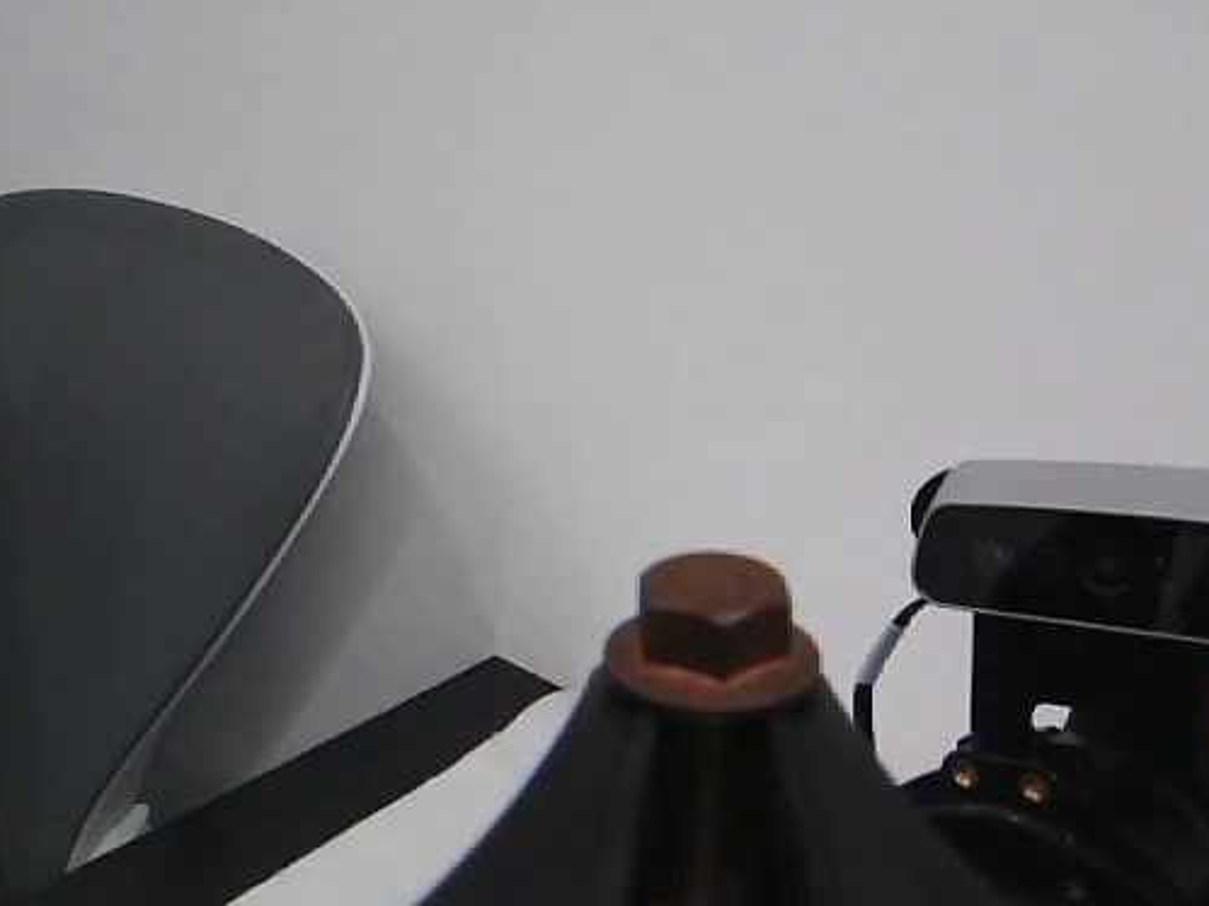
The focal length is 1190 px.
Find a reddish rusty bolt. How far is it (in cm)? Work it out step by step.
Pixel: (713, 643)
Opposite edges: (712, 553), (712, 710)
Size in the image = 710 − 553 = 157 px
Real size ≈ 1.4 cm
Depth = focal length × real size ÷ size in the image = 1190 × 1.4 ÷ 157 = 10.6 cm
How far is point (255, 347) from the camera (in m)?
0.805
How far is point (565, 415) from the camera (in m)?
0.830
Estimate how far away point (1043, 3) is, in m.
0.648
